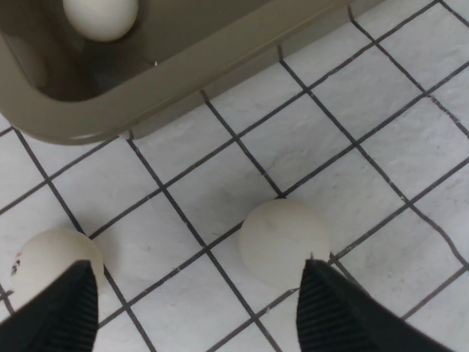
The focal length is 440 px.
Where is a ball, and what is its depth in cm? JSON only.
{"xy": [285, 232], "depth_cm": 18.8}
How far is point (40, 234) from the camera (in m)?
0.197
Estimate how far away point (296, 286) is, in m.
0.199
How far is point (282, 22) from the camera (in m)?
0.152
